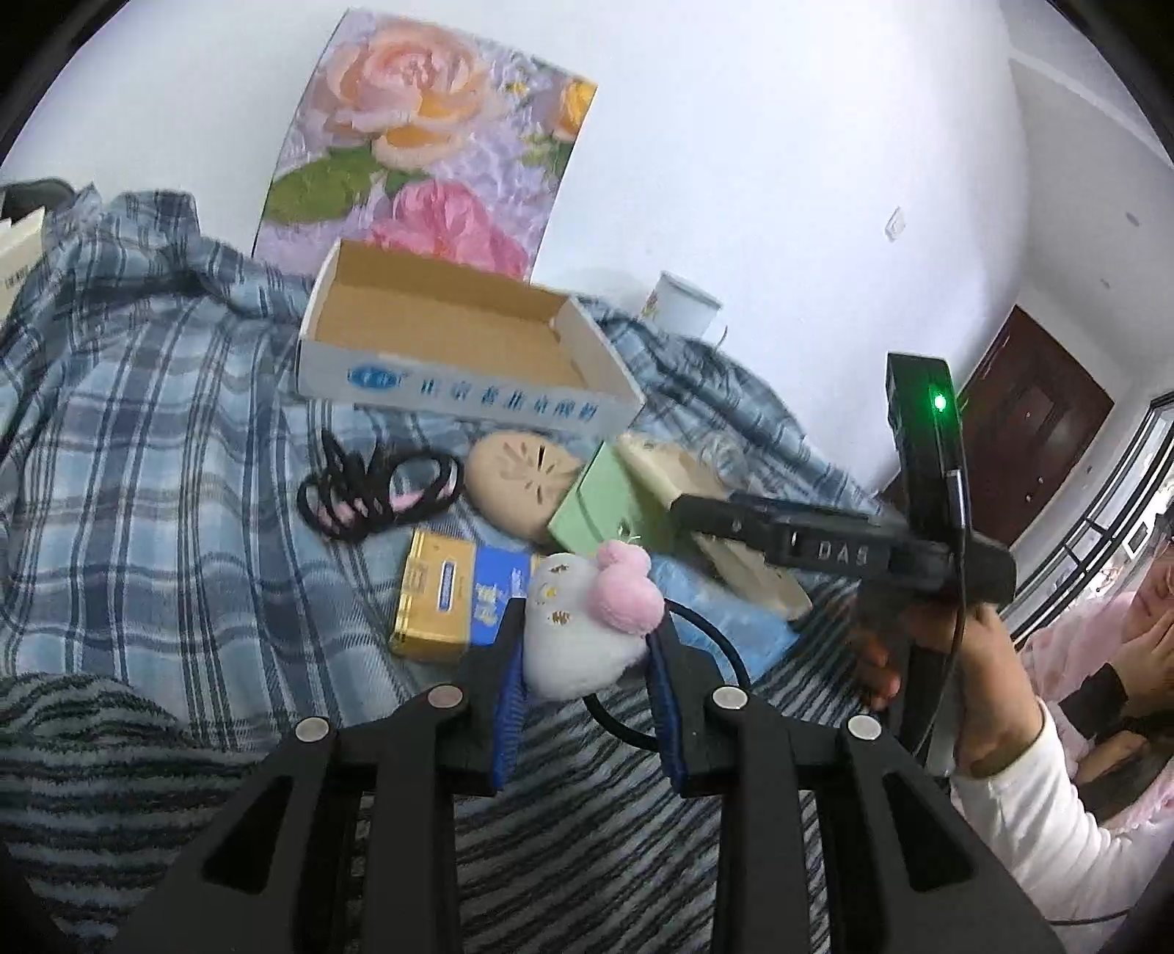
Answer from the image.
the white plush toy near 593,614 z-depth	9.7 centimetres.
grip width for the white plush toy near 593,614	3.2 centimetres.
the cardboard box near 397,329-the round tan disc near 519,475 closer to camera	The round tan disc.
